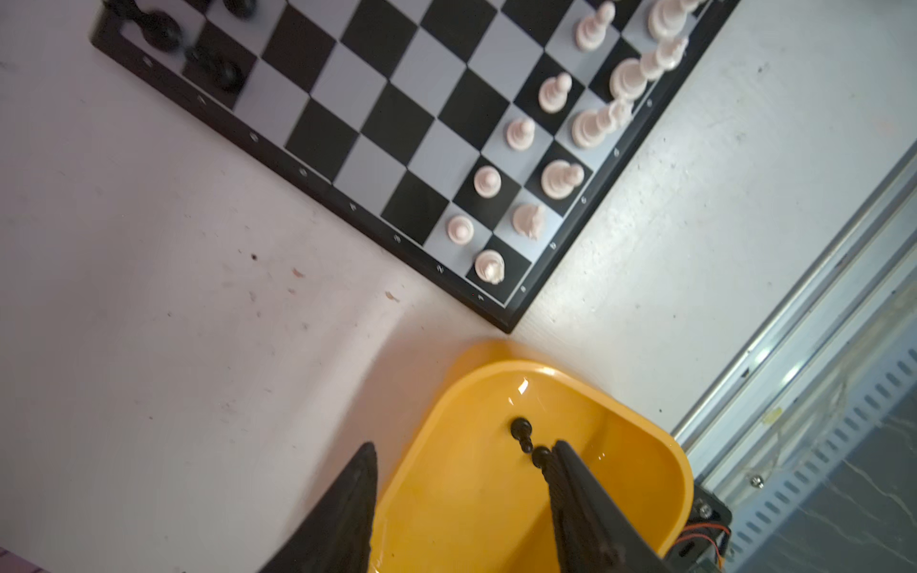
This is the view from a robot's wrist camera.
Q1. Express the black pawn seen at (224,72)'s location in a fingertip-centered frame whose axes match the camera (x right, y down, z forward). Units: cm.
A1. (-12.8, -15.7, 8.0)

